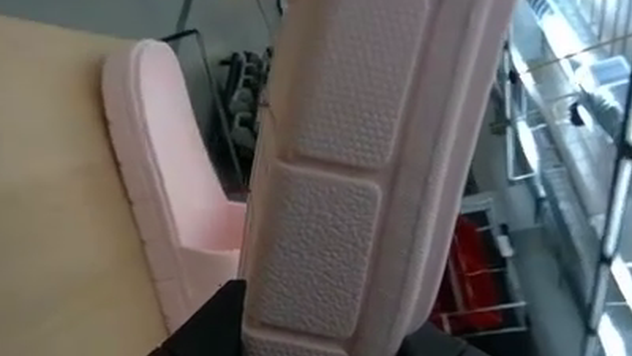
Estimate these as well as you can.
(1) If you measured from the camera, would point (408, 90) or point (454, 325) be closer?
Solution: point (408, 90)
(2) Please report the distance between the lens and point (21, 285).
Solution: approx. 211 mm
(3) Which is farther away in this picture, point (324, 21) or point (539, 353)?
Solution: point (539, 353)
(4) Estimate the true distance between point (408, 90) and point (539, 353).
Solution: approx. 4653 mm
